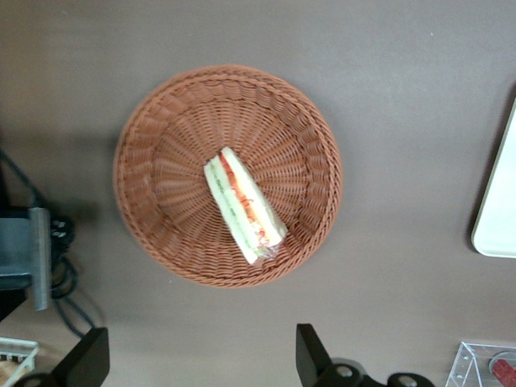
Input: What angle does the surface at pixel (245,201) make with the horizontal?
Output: 40°
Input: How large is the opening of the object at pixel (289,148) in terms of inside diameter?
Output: 27.3 centimetres
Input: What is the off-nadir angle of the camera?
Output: 16°
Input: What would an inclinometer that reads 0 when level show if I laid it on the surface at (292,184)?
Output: 6°
